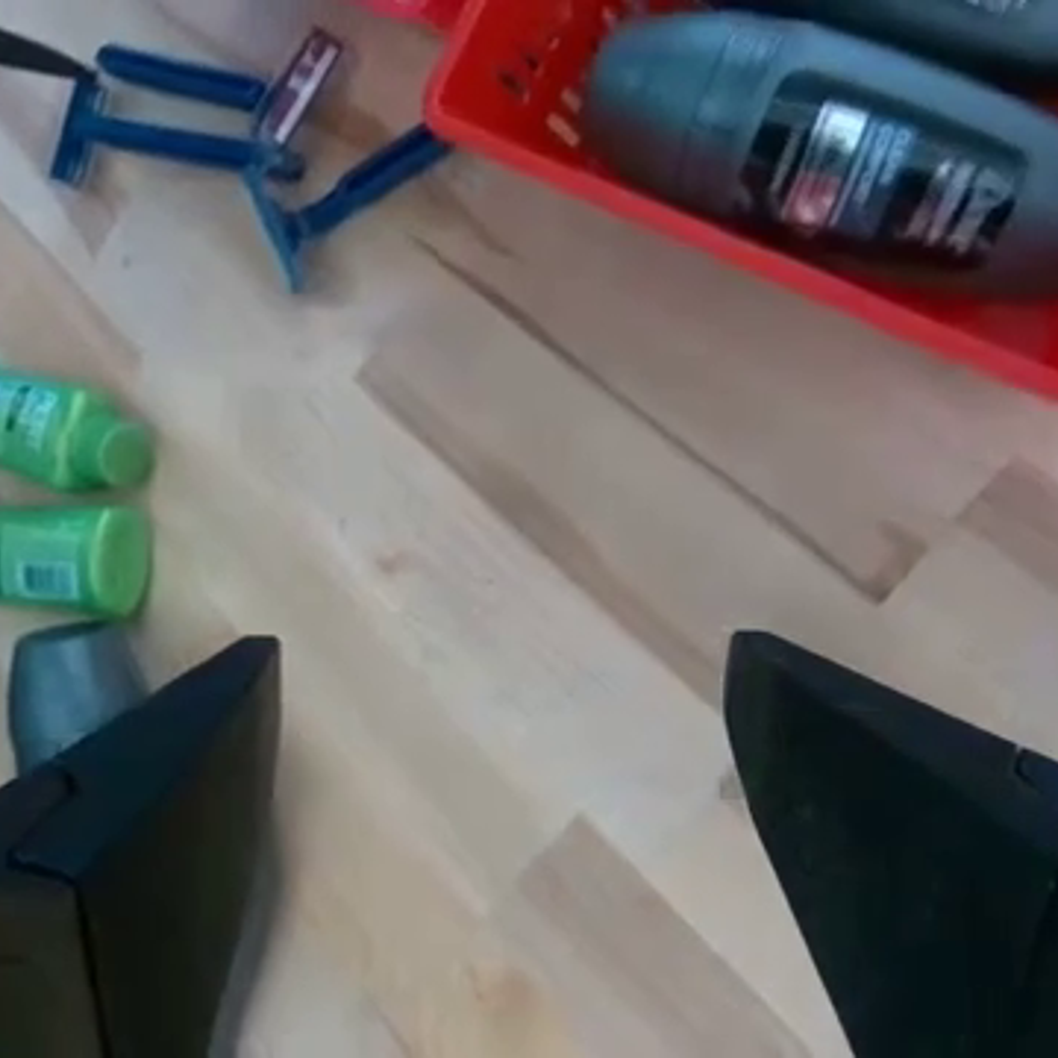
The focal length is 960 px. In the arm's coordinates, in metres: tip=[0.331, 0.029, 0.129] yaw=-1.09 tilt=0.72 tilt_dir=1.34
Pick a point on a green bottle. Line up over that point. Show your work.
Green bottle: pixel (36, 424)
Going straight down, the gripper lands at: (802, 650)
Error right in the picture ≈ -0.239 m
Error up in the picture ≈ 0.071 m
Picture right, in the arm's axes = (cos(yaw), sin(yaw)) = (cos(-1.09), sin(-1.09)) = (0.462, -0.887)
Picture up, in the arm's axes = (-sin(yaw), cos(yaw)) = (0.887, 0.462)
Move = error right × picture right + error up × picture up = -0.239 × (0.462, -0.887) + 0.071 × (0.887, 0.462) = (-0.047, 0.245) m
New position = tip + move = (0.331, 0.029) + (-0.047, 0.245) = (0.284, 0.274) m
Length of the move = √((-0.047)² + 0.245²) = 0.249 m
Already lined up (within 0.02 m)? 0.249 ≥ 0.02, so no
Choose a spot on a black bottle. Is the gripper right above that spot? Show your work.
Black bottle: pixel (794, 130)
Going straight down, the gripper lands at: (802, 650)
Error right in the picture ≈ 0.011 m
Error up in the picture ≈ 0.105 m
Picture right, in the arm's axes = (cos(yaw), sin(yaw)) = (cos(-1.09), sin(-1.09)) = (0.462, -0.887)
Picture up, in the arm's axes = (-sin(yaw), cos(yaw)) = (0.887, 0.462)
Move = error right × picture right + error up × picture up = 0.011 × (0.462, -0.887) + 0.105 × (0.887, 0.462) = (0.098, 0.039) m
New position = tip + move = (0.331, 0.029) + (0.098, 0.039) = (0.429, 0.068) m
Length of the move = √(0.098² + 0.039²) = 0.105 m
Lined up (within 0.02 m)? 0.105 ≥ 0.02, so no
